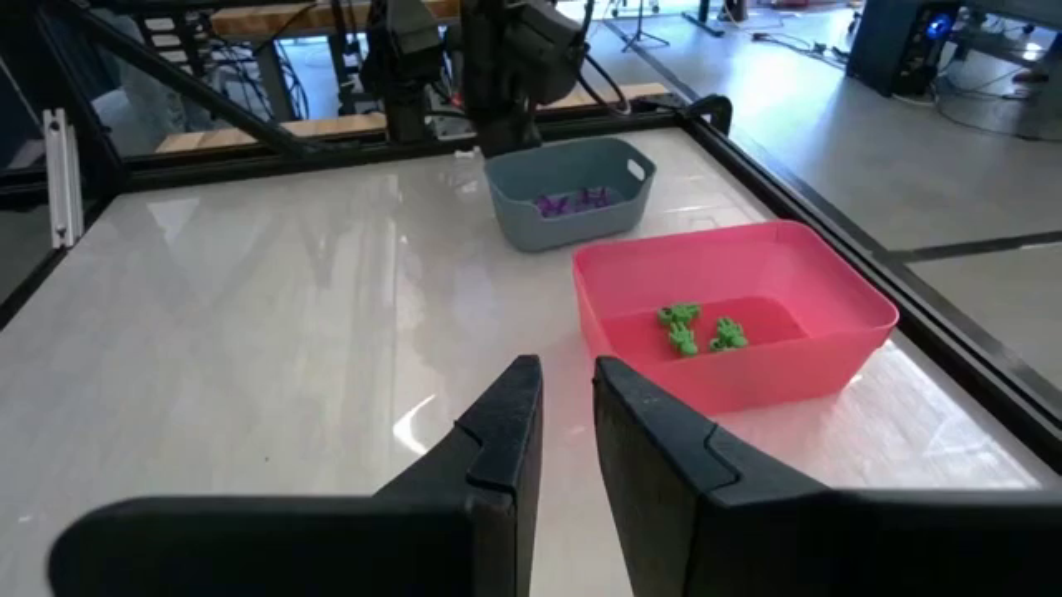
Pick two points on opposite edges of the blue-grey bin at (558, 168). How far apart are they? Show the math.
Physical span ~ 15.8 cm
Edge pixels: (495, 208), (654, 173)
Span in pixels = sqrt((654 - 495)**2 + (208 - 173)**2) = 163 px
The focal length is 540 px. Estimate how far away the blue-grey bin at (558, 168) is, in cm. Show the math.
Depth = focal length * physical span / span in pixels = 540 * 15.8 / 163 = 52.3 cm
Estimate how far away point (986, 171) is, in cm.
248.3
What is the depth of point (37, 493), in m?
0.333
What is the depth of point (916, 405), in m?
0.356
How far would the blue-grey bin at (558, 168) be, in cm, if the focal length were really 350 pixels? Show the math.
Depth = focal length * physical span / span in pixels = 350 * 15.8 / 163 = 33.9 cm
